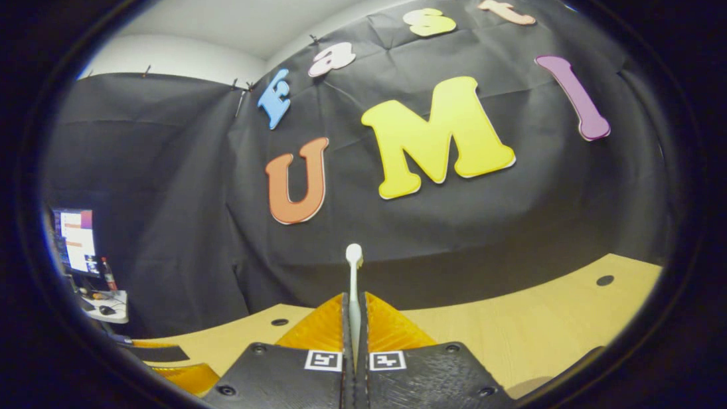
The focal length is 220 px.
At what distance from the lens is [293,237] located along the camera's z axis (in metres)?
0.678

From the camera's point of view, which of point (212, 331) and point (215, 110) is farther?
point (215, 110)

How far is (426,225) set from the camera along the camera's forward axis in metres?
0.478

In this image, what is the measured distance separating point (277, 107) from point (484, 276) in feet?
3.549

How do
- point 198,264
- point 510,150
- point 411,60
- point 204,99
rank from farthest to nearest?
point 204,99 → point 198,264 → point 411,60 → point 510,150

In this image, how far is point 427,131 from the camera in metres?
0.499

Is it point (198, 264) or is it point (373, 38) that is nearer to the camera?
point (373, 38)

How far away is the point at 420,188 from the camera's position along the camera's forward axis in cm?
49.8

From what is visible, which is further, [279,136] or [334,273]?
[279,136]

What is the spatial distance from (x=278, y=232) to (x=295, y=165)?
11.12 inches

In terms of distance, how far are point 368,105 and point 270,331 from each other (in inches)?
31.50

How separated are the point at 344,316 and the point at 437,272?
1.354 ft

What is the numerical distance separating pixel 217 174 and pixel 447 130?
1.092m

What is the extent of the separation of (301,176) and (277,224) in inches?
8.77

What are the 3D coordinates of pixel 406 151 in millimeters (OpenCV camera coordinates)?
(112, -156, 526)

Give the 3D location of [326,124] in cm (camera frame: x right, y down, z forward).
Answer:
(-12.6, -31.5, 68.4)

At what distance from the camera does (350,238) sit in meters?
0.566

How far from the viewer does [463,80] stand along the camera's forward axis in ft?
1.465

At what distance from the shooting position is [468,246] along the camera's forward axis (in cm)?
42.7

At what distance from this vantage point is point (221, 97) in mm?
971

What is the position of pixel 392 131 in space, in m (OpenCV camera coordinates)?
(0.079, -0.228, 0.550)

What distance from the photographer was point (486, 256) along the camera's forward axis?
0.407 m

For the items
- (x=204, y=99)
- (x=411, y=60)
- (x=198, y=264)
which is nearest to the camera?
(x=411, y=60)
